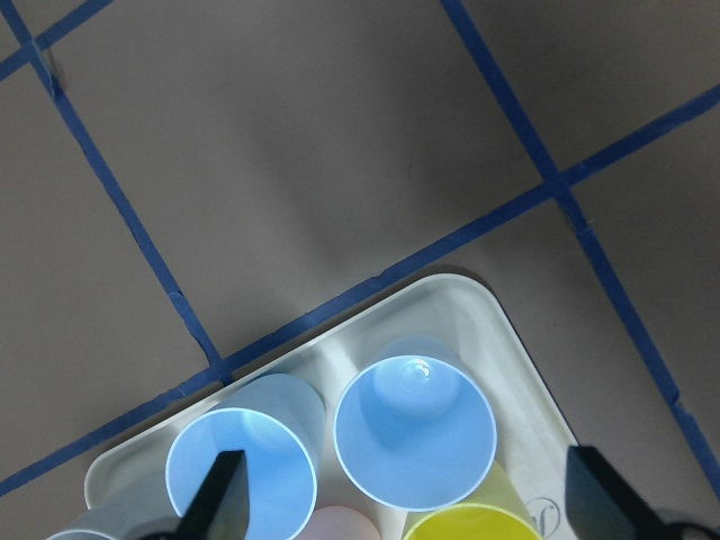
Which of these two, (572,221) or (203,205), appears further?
(203,205)

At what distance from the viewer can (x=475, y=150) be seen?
12.13 inches

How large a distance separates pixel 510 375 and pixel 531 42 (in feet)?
0.642

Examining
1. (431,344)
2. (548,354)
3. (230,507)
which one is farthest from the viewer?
(548,354)

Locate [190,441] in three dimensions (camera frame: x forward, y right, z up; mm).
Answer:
(275, -91, -89)

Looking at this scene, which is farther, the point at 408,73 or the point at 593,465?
the point at 408,73

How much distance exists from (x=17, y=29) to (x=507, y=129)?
12.28 inches

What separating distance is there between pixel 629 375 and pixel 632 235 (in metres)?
0.084

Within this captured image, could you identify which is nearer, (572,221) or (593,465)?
(593,465)

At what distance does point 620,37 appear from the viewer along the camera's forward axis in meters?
0.293

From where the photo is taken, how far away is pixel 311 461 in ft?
0.828

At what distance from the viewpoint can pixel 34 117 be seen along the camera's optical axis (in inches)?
13.11

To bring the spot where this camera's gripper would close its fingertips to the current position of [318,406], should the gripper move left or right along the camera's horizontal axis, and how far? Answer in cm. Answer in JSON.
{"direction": "left", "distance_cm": 4.0}

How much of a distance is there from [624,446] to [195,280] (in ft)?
0.944

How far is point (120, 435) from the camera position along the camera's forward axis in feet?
1.156

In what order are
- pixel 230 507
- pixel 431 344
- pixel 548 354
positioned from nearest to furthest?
pixel 230 507 < pixel 431 344 < pixel 548 354

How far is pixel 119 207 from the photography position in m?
0.333

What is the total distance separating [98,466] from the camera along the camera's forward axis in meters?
0.350

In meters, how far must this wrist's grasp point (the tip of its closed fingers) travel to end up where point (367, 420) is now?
0.142

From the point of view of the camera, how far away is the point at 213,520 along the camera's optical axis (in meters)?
0.113

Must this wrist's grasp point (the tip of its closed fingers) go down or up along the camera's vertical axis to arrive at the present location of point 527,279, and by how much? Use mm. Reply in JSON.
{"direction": "up", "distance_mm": 53}

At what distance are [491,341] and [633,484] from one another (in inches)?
4.99

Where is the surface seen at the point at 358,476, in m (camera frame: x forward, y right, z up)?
(0.256, -0.002, -0.100)

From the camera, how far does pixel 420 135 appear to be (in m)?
0.310

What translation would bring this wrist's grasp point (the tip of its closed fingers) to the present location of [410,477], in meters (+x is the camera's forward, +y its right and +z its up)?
(0.111, 0.012, -0.049)

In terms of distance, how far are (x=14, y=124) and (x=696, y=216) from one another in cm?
42.4

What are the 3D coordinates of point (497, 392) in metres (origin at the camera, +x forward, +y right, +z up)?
(0.322, 0.083, -0.074)
